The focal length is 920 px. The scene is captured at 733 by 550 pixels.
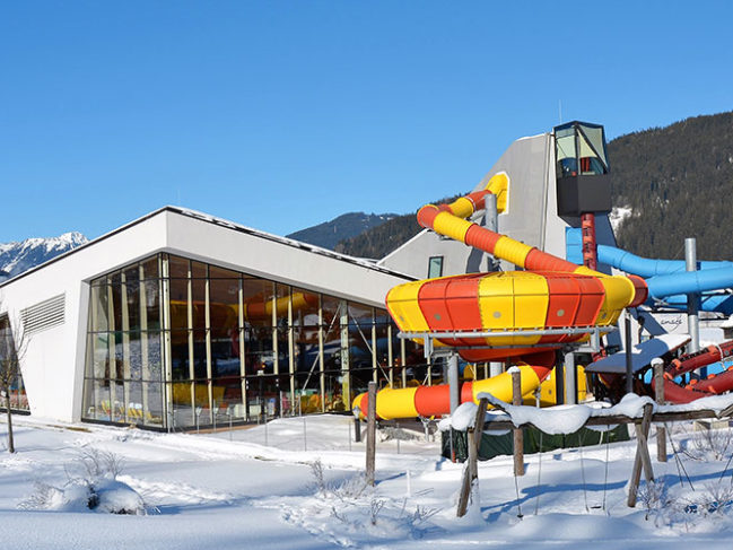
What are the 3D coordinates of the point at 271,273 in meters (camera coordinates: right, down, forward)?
(-2.99, -0.03, 28.89)

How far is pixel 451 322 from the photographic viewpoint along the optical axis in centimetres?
2071

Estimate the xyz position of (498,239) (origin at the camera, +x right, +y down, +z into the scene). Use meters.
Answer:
(4.13, -1.09, 28.52)

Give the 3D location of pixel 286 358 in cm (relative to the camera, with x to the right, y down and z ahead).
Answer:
(-257, 268, 2940)

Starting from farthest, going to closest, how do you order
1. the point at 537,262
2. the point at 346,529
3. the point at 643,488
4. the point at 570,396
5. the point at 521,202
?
1. the point at 521,202
2. the point at 537,262
3. the point at 570,396
4. the point at 643,488
5. the point at 346,529

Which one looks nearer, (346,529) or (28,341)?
(346,529)

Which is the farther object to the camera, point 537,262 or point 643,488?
point 537,262

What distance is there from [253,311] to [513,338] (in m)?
10.6

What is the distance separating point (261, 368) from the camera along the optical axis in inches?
1133

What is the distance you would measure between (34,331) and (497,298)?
18.1 m

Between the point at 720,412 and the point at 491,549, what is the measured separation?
4193 millimetres

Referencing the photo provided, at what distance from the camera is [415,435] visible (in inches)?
945

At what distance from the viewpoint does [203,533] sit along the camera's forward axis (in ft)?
30.4

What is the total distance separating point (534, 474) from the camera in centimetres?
1526

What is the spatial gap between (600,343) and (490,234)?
856cm

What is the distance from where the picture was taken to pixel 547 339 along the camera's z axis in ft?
69.3

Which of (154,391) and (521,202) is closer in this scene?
(154,391)

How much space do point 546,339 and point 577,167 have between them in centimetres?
1367

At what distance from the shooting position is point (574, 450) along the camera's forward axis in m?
19.3

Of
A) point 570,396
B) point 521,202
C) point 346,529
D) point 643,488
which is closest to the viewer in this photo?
point 346,529

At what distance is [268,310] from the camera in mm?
29177

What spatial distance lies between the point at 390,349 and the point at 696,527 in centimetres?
2186

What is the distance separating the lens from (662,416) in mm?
11389
